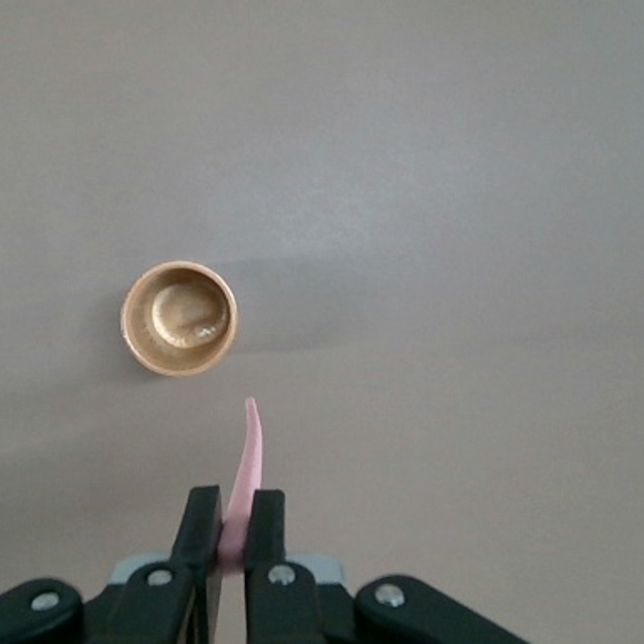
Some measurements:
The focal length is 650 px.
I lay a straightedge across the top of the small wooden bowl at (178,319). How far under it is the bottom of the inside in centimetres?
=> approx. 10.5 centimeters
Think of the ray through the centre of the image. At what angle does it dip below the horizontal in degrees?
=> approx. 82°
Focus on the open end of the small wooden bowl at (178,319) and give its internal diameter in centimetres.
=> approx. 7.4 centimeters
